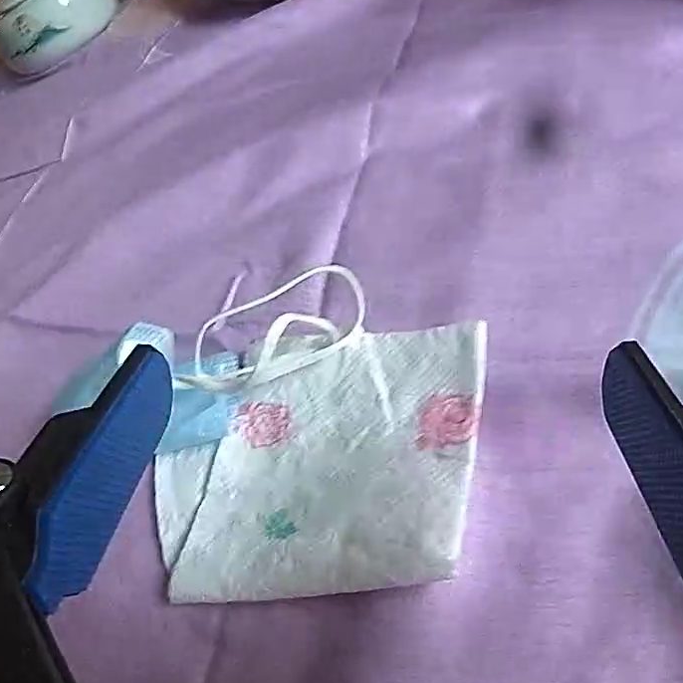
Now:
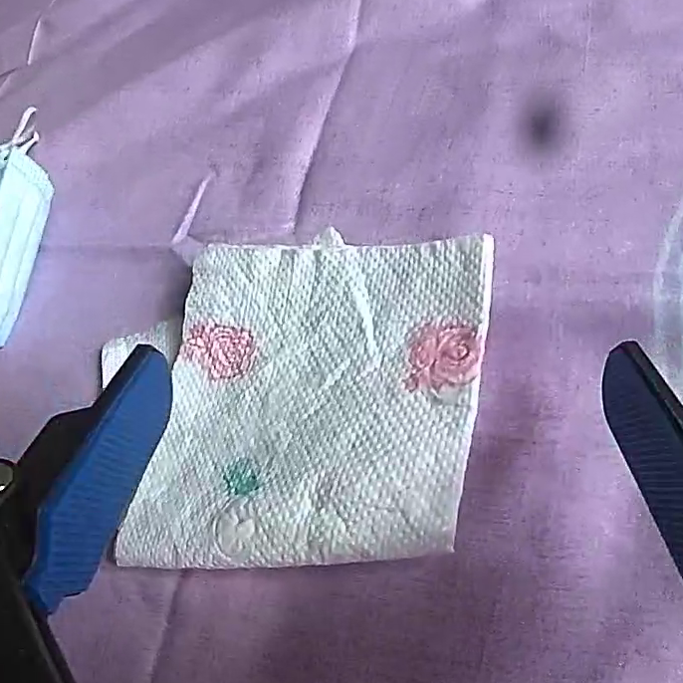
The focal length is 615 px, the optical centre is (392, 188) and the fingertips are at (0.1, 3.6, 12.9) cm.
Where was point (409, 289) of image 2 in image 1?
[418, 367]
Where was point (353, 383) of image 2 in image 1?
[373, 445]
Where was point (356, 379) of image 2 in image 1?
[375, 442]
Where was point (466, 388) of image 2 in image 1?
[465, 445]
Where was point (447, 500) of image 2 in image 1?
[451, 536]
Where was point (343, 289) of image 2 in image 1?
[364, 369]
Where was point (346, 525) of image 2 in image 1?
[370, 559]
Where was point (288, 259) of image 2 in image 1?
[316, 346]
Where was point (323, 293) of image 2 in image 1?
[346, 373]
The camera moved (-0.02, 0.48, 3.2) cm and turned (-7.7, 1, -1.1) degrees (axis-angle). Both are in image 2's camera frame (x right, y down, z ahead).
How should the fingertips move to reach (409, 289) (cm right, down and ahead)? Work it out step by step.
Same point in image 1: (418, 367)
Lens distortion: small
Without the rotation = (418, 367) rotated by (7.7, -1, 1.1) degrees = (404, 280)
Shift in y = 280 - 289 = -9 px, too small to triangulate
Depth by eye ≈ 14.5 cm
Right of the camera = (x - centre x) * depth / focal length = (409 - 392) * 14.5 / 615 = 0.4 cm
Down from the camera = (y - centre y) * depth / focal length = (289 - 188) * 14.5 / 615 = 2.4 cm
Offset = (right, down, depth) - fingertips = (0.4, 2.4, 14.5) - (0.1, 3.6, 12.9) = (0.3, -1.2, 1.6) cm
Between the fingers? no
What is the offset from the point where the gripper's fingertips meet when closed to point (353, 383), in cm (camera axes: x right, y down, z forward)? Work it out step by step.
Same point in image 1: (373, 445)
Lens distortion: too large to triangulate
Depth by eye ≈ 13.6 cm
Right of the camera ≈ -0.9 cm
Down from the camera ≈ 4.5 cm
Offset = (right, down, depth) - fingertips = (-0.9, 4.5, 13.6) - (0.1, 3.6, 12.9) = (-1.0, 0.9, 0.7) cm
Between the fingers? yes
